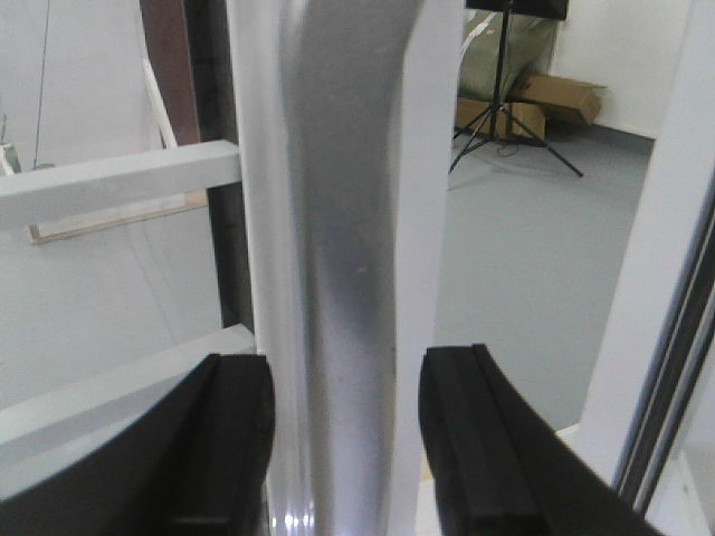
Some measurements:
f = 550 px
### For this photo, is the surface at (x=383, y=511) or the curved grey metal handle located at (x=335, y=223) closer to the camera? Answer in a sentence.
From the camera's viewpoint, the closer of the surface at (x=383, y=511) and the curved grey metal handle located at (x=335, y=223) is the curved grey metal handle located at (x=335, y=223).

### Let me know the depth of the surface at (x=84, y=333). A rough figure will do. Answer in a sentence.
From the viewpoint of this photo, the surface at (x=84, y=333) is 1.68 m away.

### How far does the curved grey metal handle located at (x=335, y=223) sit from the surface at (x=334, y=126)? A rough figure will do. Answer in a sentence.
A string stretched from the surface at (x=334, y=126) to the curved grey metal handle located at (x=335, y=223) would measure 0.03 m.

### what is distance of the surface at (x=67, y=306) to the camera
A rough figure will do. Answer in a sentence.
Along the camera's viewing axis, the surface at (x=67, y=306) is 1.80 m out.

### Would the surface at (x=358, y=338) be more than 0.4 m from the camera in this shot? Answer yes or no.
no

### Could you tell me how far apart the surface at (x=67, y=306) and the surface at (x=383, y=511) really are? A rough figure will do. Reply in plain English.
Straight-line distance, the surface at (x=67, y=306) to the surface at (x=383, y=511): 1.83 m.

